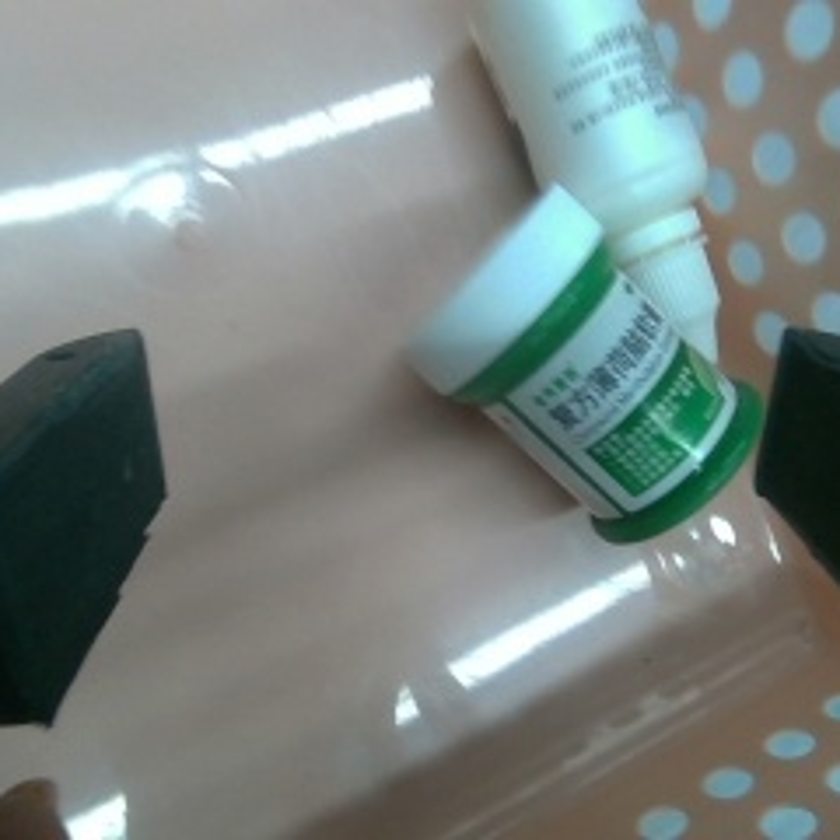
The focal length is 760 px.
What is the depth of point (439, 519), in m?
0.152
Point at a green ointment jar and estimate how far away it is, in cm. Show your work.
Position in the image: (544, 344)
Edges: (530, 454), (658, 310)
Span in pixels = √((658 - 530)² + (454 - 310)²) = 193 px
Actual span ≈ 3.3 cm
Depth = focal length × actual span / span in pixels = 760 × 3.3 / 193 = 13.0 cm
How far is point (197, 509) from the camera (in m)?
0.141
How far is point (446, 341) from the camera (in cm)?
12.3
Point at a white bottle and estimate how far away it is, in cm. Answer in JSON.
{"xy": [568, 54], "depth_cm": 13.4}
